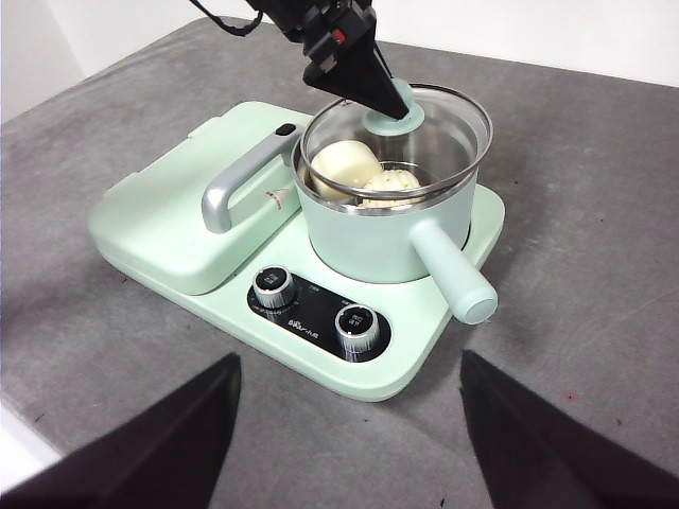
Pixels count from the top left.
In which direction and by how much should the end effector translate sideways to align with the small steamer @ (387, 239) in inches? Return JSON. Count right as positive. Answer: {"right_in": 1.2}
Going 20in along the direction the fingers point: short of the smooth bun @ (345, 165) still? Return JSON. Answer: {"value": false}
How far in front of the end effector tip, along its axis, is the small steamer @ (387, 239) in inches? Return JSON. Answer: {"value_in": 9.6}
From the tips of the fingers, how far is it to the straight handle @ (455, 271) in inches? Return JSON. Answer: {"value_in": 8.5}
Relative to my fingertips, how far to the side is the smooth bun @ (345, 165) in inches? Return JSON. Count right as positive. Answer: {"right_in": -0.1}
